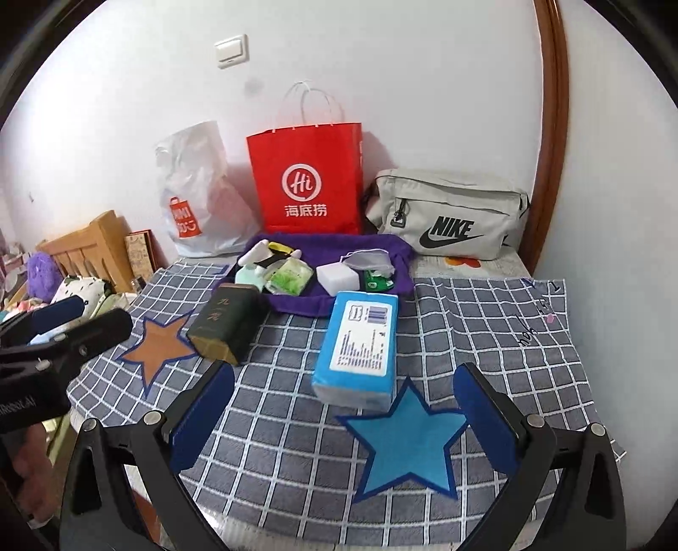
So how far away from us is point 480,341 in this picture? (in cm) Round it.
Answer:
36 cm
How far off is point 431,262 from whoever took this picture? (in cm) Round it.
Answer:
54 cm
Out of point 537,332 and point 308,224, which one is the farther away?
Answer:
Point 308,224
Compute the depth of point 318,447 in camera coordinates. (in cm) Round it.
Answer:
26 cm
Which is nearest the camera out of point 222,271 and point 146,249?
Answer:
Point 222,271
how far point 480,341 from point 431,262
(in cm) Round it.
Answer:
23 cm
